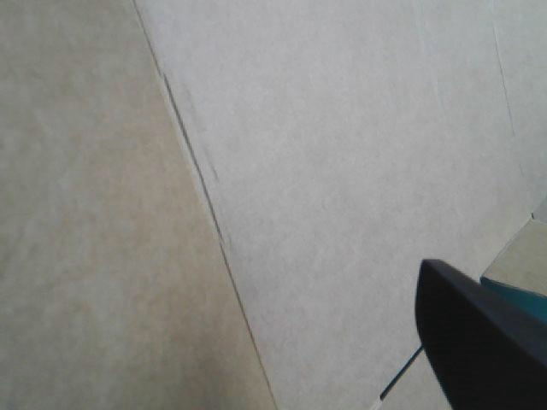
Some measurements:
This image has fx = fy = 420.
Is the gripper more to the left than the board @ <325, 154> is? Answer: Yes.
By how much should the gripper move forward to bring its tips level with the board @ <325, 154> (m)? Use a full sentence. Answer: To be level with the board @ <325, 154>, the gripper must still advance 0.09 metres.
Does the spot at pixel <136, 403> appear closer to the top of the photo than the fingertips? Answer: No.
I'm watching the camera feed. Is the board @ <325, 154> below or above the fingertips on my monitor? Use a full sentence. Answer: In the image, the board @ <325, 154> is above the fingertips.
